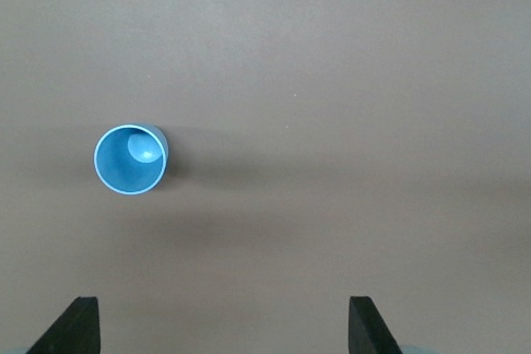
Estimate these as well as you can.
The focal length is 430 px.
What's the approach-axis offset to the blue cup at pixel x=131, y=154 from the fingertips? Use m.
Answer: 0.394 m
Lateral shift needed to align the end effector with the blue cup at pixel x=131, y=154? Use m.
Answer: Left by 0.149 m
